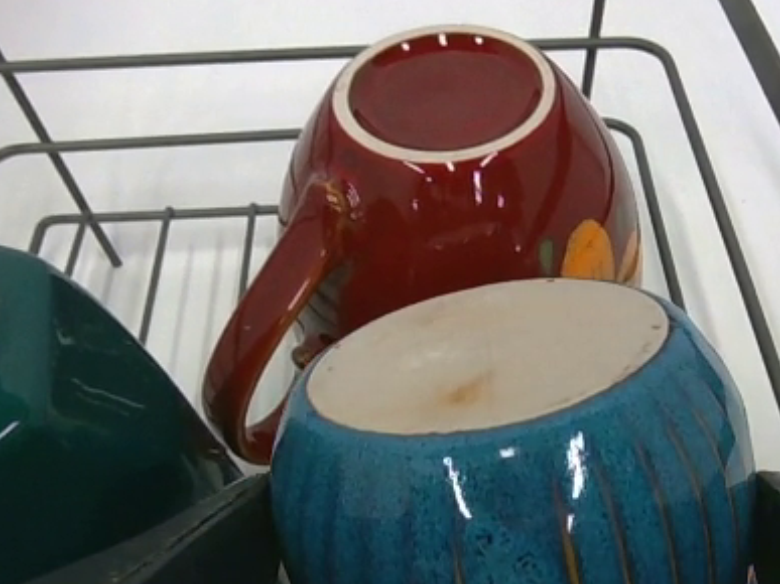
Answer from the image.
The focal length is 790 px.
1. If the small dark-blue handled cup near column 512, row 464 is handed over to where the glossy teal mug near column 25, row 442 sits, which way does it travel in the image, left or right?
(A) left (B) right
A
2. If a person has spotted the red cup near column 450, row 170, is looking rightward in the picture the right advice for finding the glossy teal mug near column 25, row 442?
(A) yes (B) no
B
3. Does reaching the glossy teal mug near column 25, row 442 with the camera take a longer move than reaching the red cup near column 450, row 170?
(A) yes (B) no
B
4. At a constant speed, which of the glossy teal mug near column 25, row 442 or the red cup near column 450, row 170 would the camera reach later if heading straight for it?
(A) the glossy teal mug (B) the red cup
B
